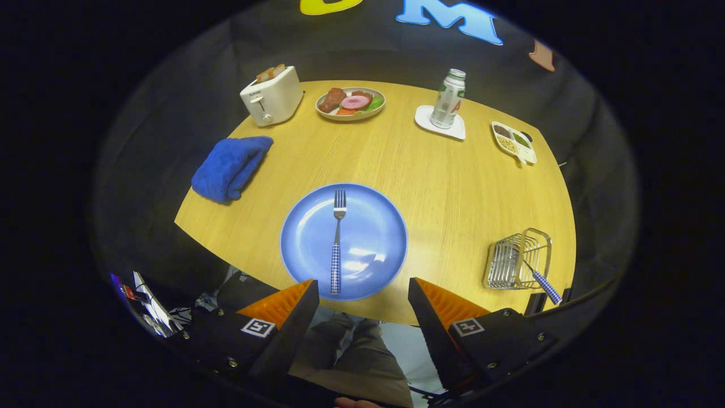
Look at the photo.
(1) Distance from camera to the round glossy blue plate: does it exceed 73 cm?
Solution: no
